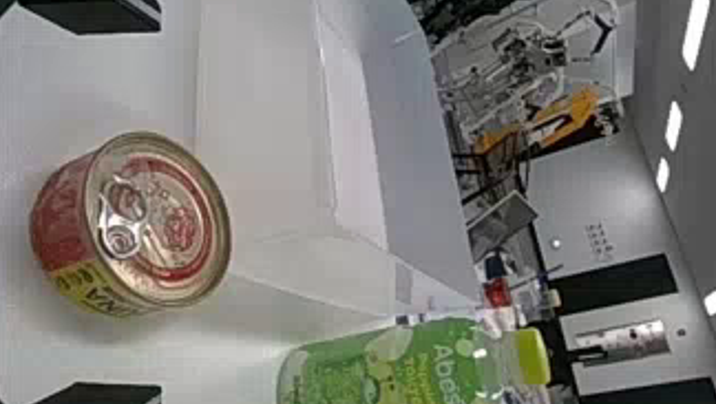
**Tell me the distance from the camera to the can.**
7.8 inches.

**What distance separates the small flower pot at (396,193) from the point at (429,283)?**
The camera can't see the small flower pot from here.

